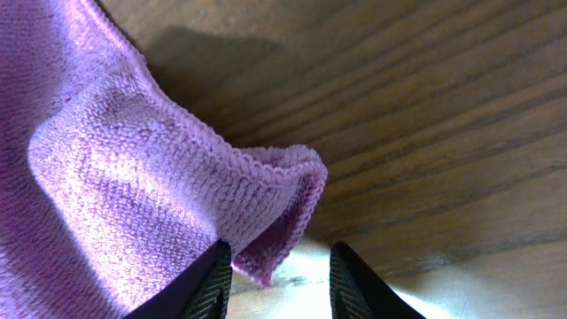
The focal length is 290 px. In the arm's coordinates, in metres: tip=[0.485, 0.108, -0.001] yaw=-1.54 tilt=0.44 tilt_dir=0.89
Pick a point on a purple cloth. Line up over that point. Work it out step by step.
Purple cloth: at (128, 186)
Where the gripper would land: (282, 261)
Offset right in the image ≈ -0.058 m
Offset up in the image ≈ 0.022 m
Image right, in the arm's axes = (cos(yaw), sin(yaw)) = (cos(-1.54), sin(-1.54)) = (0.031, -1.000)
Image up, in the arm's axes = (-sin(yaw), cos(yaw)) = (1.000, 0.031)
Move = offset right * image right + offset up * image up = -0.058 * (0.031, -1.000) + 0.022 * (1.000, 0.031) = (0.020, 0.059) m
Goal = tip + move = (0.485, 0.108) + (0.020, 0.059) = (0.505, 0.167) m
Distance to move = sqrt(0.020^2 + 0.059^2) = 0.062 m
Lined up before the move (within 0.02 m)? 0.062 >= 0.02, so no
